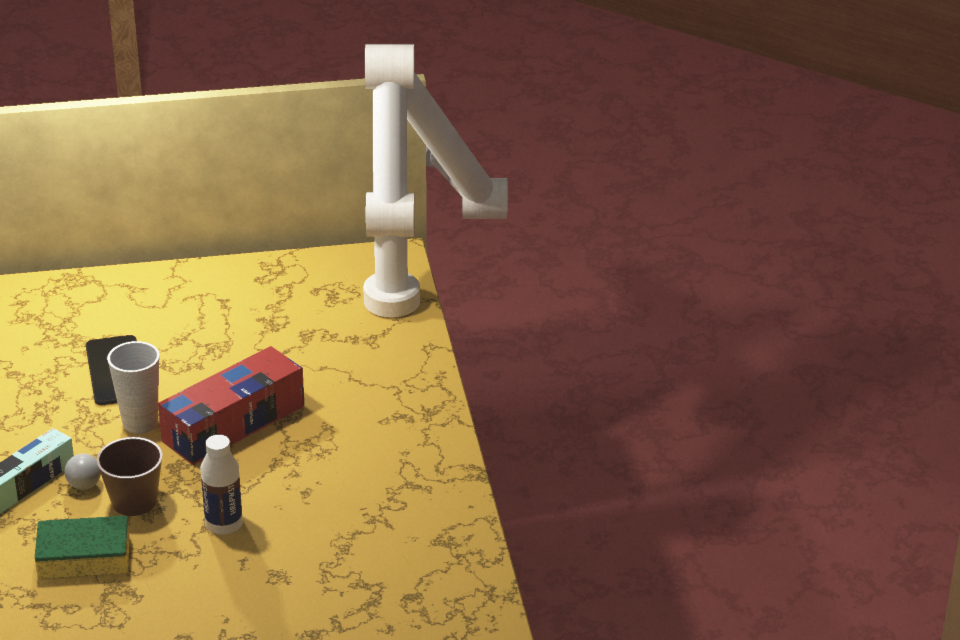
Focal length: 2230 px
Prompt: Estimate depth: the ball at (82, 471). Answer in a sentence.
Response: It's about 2.96 metres away.

Prompt: How far are the cup at (136, 384) and the box at (232, 403) from each other? Tell me briefly.
Response: Around 0.13 metres, point to point.

Prompt: What's the distance between the ball at (82, 471) and the spot at pixel (503, 212)? Answer in a sentence.
Response: My estimate is 0.84 metres.

Prompt: Guess how far the cup at (136, 384) is from the lens. Answer in a sentence.
Response: It's 3.03 metres away.

Prompt: Let me know the depth of the box at (232, 403). Tell me briefly.
Response: Depth: 3.03 metres.

Prompt: Quick one: depth of the spot at pixel (187, 388)? Tell me briefly.
Response: Close to 3.06 metres.

